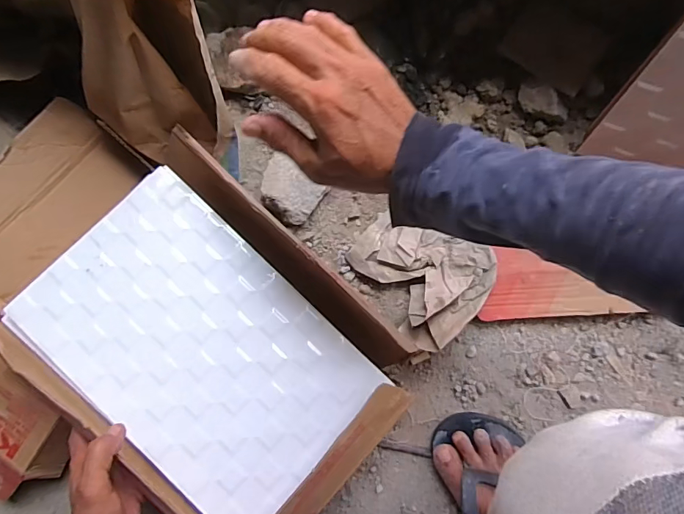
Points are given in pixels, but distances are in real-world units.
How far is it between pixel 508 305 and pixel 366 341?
0.187m

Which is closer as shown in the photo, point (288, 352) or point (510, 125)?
point (288, 352)

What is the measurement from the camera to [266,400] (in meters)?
0.504

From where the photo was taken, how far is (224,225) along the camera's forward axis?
55.2 centimetres

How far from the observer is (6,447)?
539 millimetres

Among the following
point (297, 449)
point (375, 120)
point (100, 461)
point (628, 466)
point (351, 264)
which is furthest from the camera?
point (351, 264)

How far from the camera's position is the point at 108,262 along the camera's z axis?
52.3 cm

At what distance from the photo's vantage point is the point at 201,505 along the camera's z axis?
482 mm

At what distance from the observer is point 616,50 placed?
61.1 centimetres

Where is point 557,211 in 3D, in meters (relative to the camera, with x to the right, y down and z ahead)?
(0.135, -0.028, 0.284)

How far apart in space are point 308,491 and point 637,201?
0.383 m

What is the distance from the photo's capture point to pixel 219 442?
49.4 centimetres

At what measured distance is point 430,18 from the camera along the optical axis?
597mm

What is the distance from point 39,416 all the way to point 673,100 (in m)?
0.824

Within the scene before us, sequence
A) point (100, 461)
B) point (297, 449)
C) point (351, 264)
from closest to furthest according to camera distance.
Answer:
point (100, 461)
point (297, 449)
point (351, 264)

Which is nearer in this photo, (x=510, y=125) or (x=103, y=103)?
(x=103, y=103)

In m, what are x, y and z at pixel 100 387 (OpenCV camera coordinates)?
(-0.280, 0.152, 0.494)

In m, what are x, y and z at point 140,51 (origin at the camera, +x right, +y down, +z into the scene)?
(-0.220, -0.222, 0.480)

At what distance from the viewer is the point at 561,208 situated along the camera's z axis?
282 mm

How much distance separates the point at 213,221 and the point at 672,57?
52.3 cm

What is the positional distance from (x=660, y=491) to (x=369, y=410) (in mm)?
328

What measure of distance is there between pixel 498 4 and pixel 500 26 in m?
0.035
